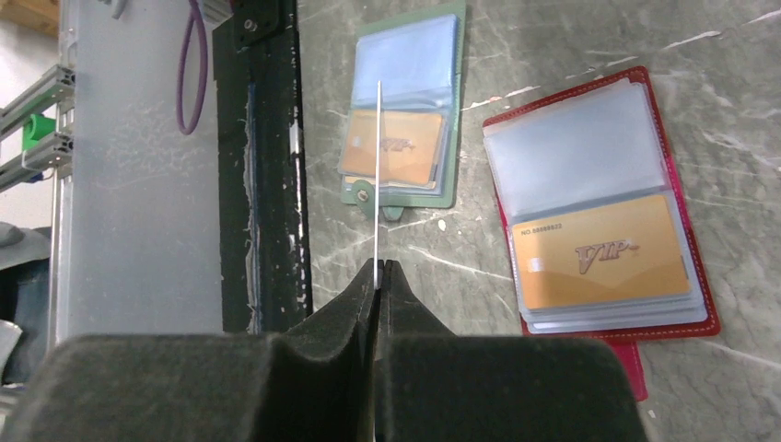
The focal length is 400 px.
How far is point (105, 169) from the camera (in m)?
0.587
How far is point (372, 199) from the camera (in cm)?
32.5
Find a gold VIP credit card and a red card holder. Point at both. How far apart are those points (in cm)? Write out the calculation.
Gold VIP credit card: at (598, 255), depth ~ 23.0 cm
Red card holder: at (708, 327), depth ~ 21.0 cm
Difference across the image ~ 6.2 cm
Depth difference = 23.0 - 21.0 = 2.0 cm
Straight-line distance = sqrt(difference across the image**2 + depth difference**2) = sqrt(6.2**2 + 2.0**2) = 6.5 cm
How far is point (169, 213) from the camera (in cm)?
48.8
